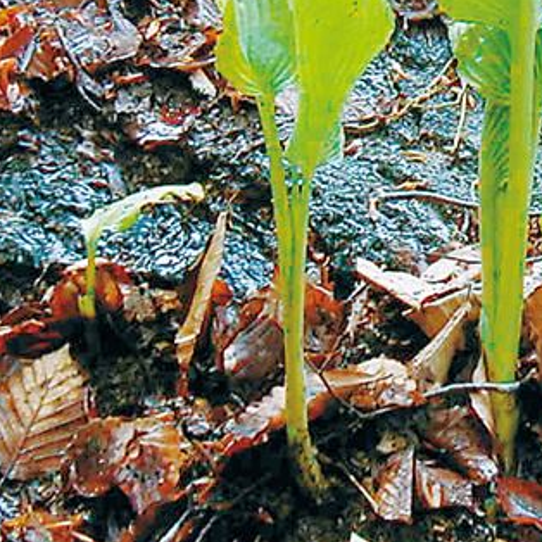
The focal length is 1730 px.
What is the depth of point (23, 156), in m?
0.852
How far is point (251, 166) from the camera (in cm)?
87.3
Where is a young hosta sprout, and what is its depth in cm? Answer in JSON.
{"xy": [503, 11], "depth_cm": 63.4}
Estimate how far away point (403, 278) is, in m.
0.815
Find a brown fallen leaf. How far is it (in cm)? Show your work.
Pixel: (201, 296)
Edges: (182, 377), (225, 211)
Apparent size = sqrt((225 - 182)**2 + (377 - 211)**2) = 171 px
True size ~ 7.8 cm
Distance from the camera = focal length * true size / apparent size = 1730 * 7.8 / 171 = 78.9 cm
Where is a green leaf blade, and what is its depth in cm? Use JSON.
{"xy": [334, 50], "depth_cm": 62.1}
